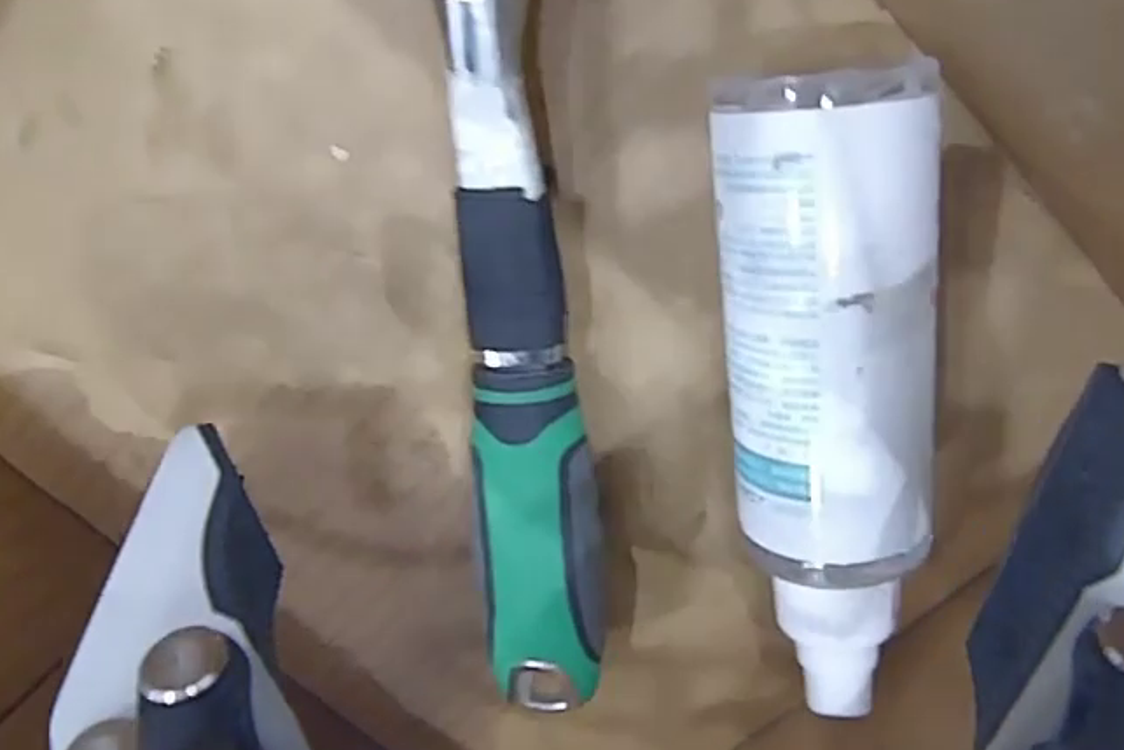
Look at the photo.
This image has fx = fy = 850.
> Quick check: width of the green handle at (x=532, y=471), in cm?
2.8
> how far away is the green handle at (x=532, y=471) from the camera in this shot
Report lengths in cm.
19.2
